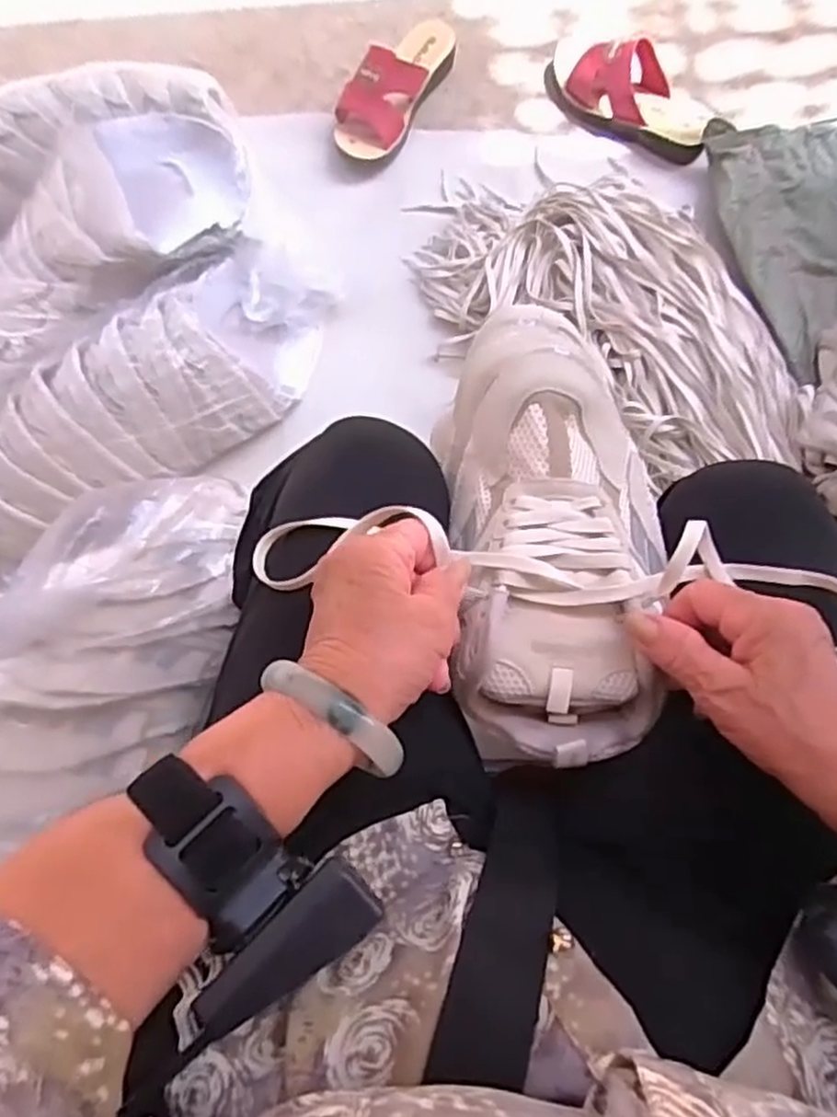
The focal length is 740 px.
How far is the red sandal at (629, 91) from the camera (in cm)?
92.4
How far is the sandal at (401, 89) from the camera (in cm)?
92.6
